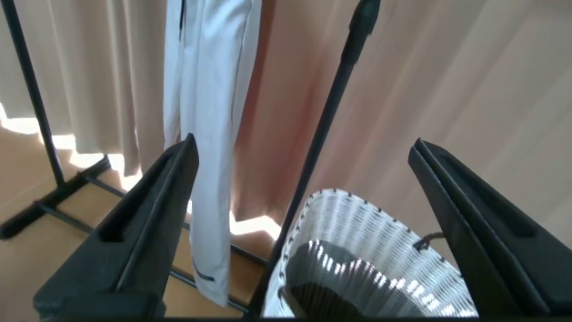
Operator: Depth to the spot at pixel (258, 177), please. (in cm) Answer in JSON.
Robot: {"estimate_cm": 93.4}
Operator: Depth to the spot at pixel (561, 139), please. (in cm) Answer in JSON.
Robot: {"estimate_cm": 66.1}
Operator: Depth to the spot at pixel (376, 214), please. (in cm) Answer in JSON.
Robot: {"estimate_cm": 60.7}
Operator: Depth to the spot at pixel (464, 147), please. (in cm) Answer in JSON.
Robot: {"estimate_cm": 73.9}
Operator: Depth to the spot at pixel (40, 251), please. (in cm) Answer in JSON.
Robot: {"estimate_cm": 80.2}
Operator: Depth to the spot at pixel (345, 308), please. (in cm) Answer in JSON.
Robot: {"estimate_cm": 76.1}
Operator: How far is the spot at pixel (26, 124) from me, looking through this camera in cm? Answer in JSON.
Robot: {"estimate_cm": 107.4}
